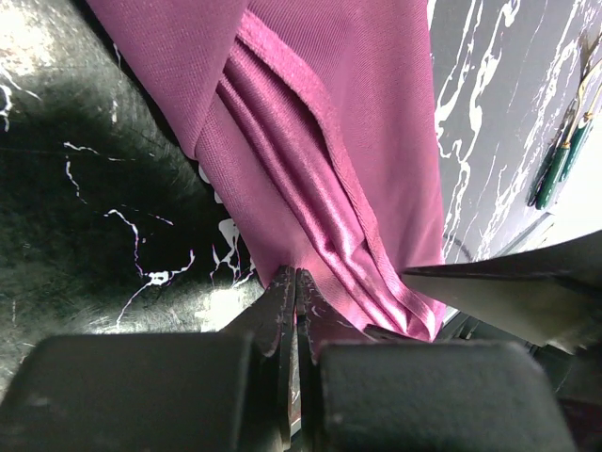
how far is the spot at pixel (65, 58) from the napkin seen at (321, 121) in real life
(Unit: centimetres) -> 7.4cm
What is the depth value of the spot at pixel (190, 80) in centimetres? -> 8.6cm
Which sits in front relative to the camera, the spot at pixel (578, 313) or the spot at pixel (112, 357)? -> the spot at pixel (112, 357)
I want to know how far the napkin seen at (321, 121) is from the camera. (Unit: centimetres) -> 12.3cm
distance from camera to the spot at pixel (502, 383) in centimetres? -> 3.1cm
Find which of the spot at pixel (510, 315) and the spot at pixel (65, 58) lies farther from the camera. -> the spot at pixel (510, 315)
